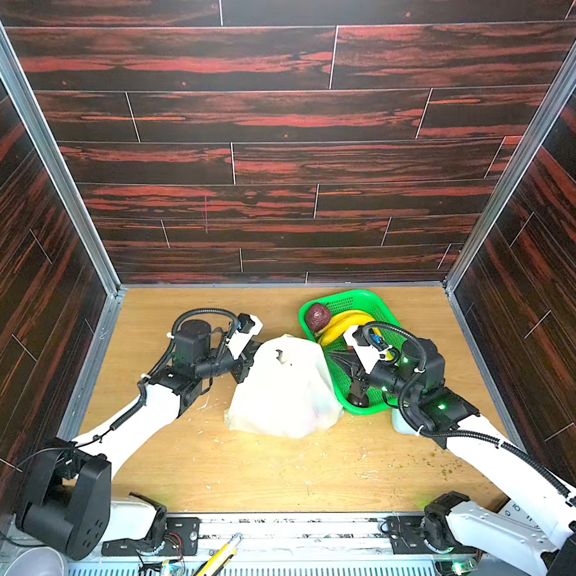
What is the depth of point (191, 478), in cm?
83.0
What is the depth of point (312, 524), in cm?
77.9
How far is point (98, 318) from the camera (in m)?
1.186
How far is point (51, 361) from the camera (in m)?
0.928
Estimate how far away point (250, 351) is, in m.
0.738
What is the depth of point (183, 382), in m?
0.629
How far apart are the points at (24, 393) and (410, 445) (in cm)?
93.5
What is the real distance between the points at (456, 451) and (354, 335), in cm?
24.2
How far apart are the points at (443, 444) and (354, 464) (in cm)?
32.8
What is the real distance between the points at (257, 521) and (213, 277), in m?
0.762
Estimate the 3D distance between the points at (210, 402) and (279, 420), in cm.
21.8
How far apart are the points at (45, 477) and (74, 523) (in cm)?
6.6
